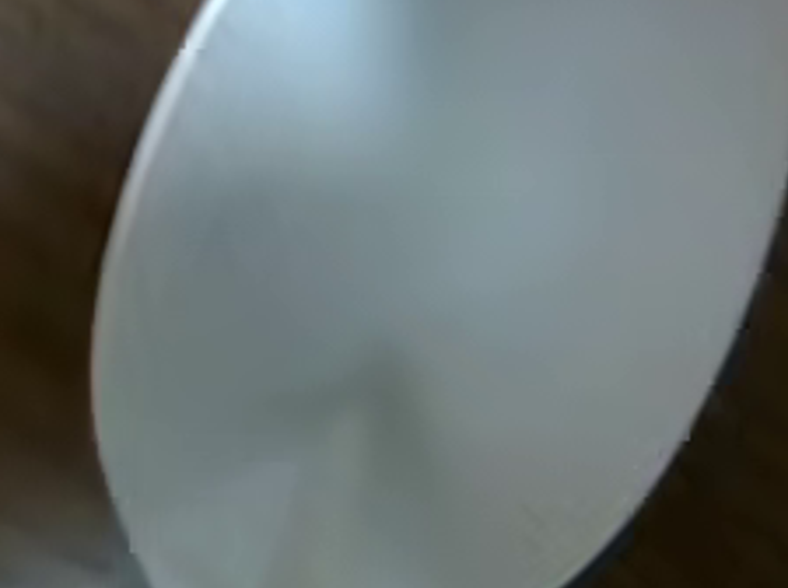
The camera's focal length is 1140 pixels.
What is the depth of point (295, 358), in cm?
7.6
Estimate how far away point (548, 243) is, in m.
0.071
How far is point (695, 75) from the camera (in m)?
0.065
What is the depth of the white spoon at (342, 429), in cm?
7.7
